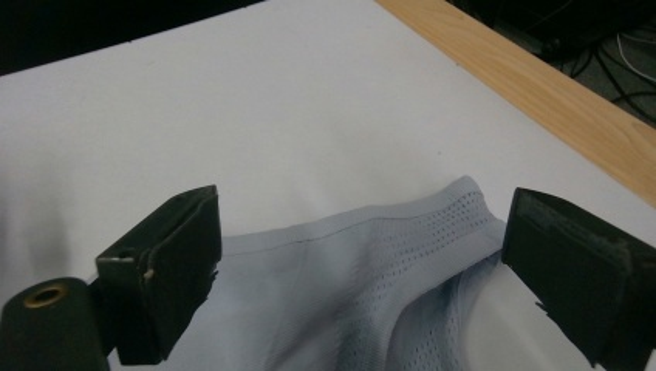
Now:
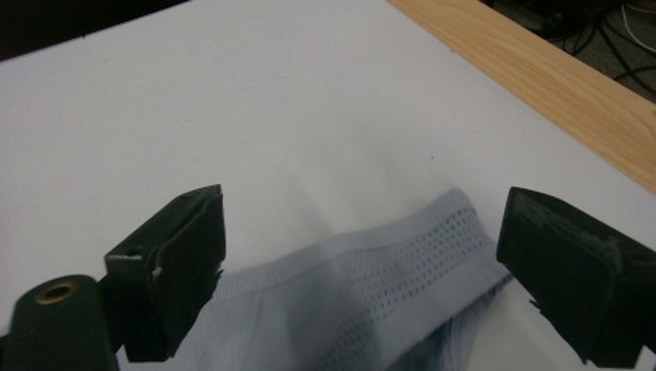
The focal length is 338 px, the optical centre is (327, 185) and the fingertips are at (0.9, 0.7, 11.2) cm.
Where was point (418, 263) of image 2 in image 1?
[433, 231]
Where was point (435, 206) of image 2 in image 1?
[449, 189]
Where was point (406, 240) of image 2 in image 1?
[422, 215]
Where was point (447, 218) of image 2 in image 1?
[459, 199]
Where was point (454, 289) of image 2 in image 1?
[463, 253]
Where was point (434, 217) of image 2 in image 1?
[448, 198]
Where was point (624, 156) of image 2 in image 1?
[607, 160]
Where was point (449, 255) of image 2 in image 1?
[459, 226]
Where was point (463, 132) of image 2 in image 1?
[468, 133]
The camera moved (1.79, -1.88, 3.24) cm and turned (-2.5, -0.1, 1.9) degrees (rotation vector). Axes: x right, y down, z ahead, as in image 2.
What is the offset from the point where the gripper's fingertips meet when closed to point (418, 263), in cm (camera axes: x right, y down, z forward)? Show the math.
In image 1: (433, 231)
Lens distortion: small
Corrected for the turn = (433, 231) rotated by (2.5, 0.1, -1.9) degrees = (434, 213)
Parallax in y = 213 − 263 = -50 px
Pixels from centre = 213 − 185 = 28 px
Depth = (focal length × move down − pixels from centre × move ahead) / parallax = (338 × (-1.88) − 28 × 3.24) / (-50) = (-635.44 − 90.72) / (-50) = -726.16 / (-50) = 14.5 cm
Right of the camera = (x − centre x) × depth / focal length = (418 − 327) × 14.5 / 338 = 3.9 cm
Down from the camera = (y − centre y) × depth / focal length = (263 − 185) × 14.5 / 338 = 3.3 cm
Offset = (right, down, depth) − fingertips = (3.9, 3.3, 14.5) − (0.9, 0.7, 11.2) = (3.0, 2.6, 3.3) cm
Between the fingers? no
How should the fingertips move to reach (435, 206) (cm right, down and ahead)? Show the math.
In image 1: (449, 189)
Lens distortion: small
Corrected for the turn = (449, 189) rotated by (2.5, 0.1, -1.9) degrees = (450, 170)
Parallax in y = 170 − 206 = -36 px
Pixels from centre = 170 − 185 = -15 px
Depth = (focal length × move down − pixels from centre × move ahead) / parallax = (338 × (-1.88) − (-15) × 3.24) / (-36) = (-635.44 − (-48.6)) / (-36) = -586.84 / (-36) = 16.3 cm
Right of the camera = (x − centre x) × depth / focal length = (435 − 327) × 16.3 / 338 = 5.2 cm
Down from the camera = (y − centre y) × depth / focal length = (206 − 185) × 16.3 / 338 = 1.0 cm
Offset = (right, down, depth) − fingertips = (5.2, 1.0, 16.3) − (0.9, 0.7, 11.2) = (4.3, 0.3, 5.1) cm
Between the fingers? no
